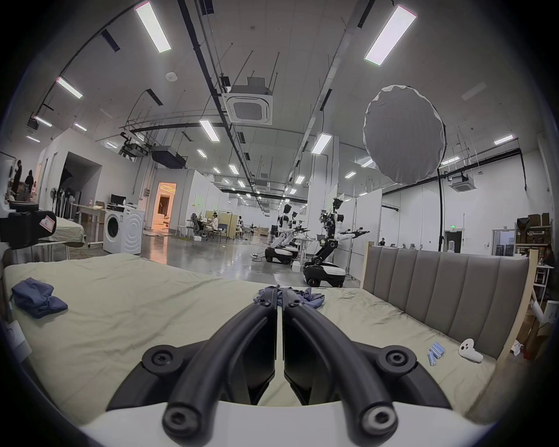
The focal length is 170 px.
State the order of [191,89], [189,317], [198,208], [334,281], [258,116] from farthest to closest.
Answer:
1. [198,208]
2. [191,89]
3. [258,116]
4. [334,281]
5. [189,317]

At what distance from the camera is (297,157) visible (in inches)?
274.26

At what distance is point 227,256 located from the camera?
13.674 feet

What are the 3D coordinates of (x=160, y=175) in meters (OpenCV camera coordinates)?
(-5.547, -2.264, 6.209)

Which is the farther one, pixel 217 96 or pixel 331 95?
pixel 331 95

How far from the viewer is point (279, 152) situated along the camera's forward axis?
761.1 cm

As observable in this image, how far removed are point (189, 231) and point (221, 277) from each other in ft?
20.46

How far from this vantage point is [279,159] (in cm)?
809.2

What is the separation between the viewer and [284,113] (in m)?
5.34

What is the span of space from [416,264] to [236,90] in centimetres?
377.6

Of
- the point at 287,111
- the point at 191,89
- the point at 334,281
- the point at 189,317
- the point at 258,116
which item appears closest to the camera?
the point at 189,317

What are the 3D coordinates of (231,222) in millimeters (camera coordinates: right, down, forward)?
(-2066, -75, 6968)

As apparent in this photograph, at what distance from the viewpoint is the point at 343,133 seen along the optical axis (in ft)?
19.41

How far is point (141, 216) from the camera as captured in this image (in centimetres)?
231.1

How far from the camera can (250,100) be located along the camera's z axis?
263.1 cm

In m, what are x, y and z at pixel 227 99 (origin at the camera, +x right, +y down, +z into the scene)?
(-1.031, -2.491, 2.598)

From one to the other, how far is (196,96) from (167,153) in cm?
256.7

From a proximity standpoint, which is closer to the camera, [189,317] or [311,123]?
[189,317]

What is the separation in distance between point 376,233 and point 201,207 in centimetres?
685.8

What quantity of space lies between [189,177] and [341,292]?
7.41 meters

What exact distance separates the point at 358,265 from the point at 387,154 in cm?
249.9

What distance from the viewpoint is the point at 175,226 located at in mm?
6263

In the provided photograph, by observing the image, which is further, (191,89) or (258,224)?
(258,224)
